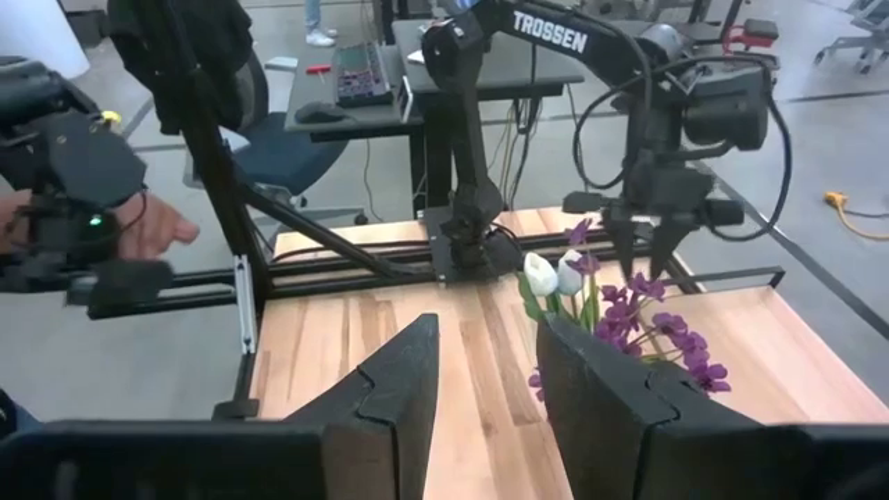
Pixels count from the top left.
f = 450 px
Which way to the white tulip at (542, 275) from the tool tip, left or right? Return JSON. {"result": "right"}
If we only count the gripper's forward direction, how far is the white tulip at (542, 275) from the fingertips in centimetres? No need to be exact. Return JSON. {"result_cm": 31}
